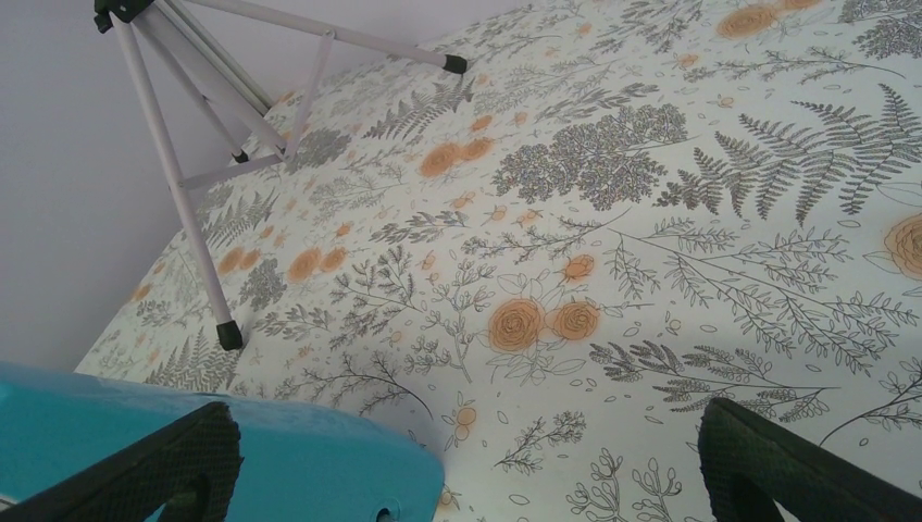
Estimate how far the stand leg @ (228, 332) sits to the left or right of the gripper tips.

Roughly 22.7cm to the left for the stand leg @ (228, 332).

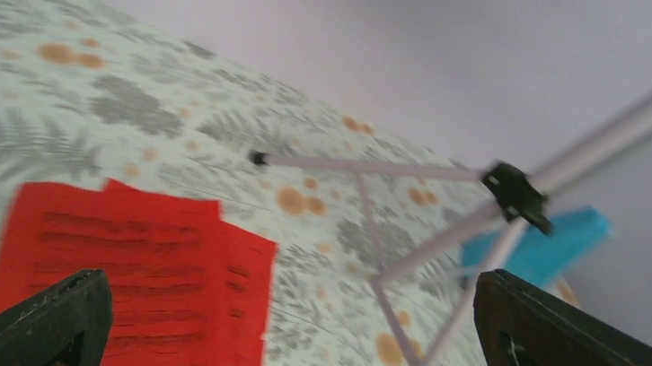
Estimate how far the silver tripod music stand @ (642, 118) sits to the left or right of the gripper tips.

Roughly 24.6cm to the right for the silver tripod music stand @ (642, 118).

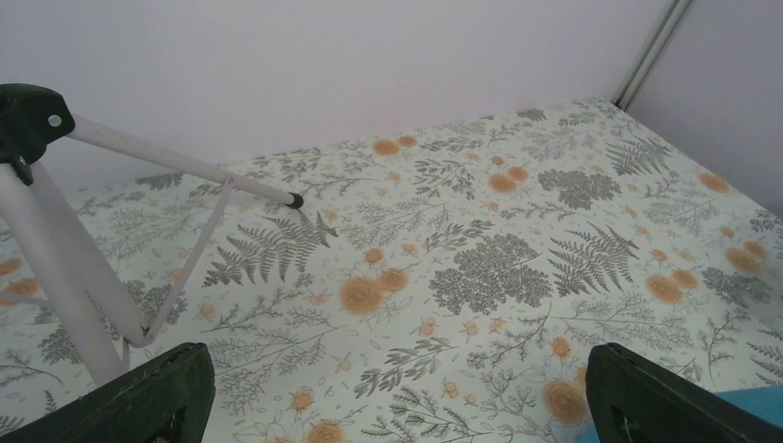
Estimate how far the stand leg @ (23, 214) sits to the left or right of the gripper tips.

Roughly 16.5cm to the left for the stand leg @ (23, 214).

